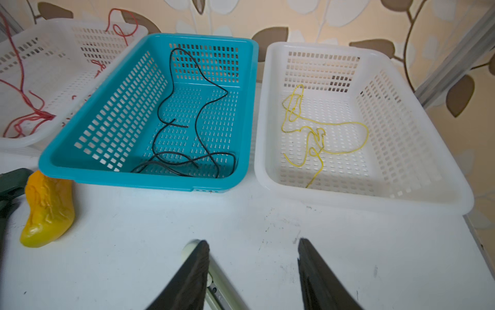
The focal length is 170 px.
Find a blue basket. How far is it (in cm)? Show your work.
Position in the image: (102, 144)
Edges: (84, 105), (252, 117)
Span in pixels = sqrt((252 - 84)^2 + (117 - 105)^2) = 168 px
Physical span ≈ 25.9 cm
Distance from the camera = focal length * physical span / span in pixels = 170 * 25.9 / 168 = 26.2 cm
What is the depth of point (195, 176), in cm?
31.8
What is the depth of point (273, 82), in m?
0.380
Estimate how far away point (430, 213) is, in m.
0.194
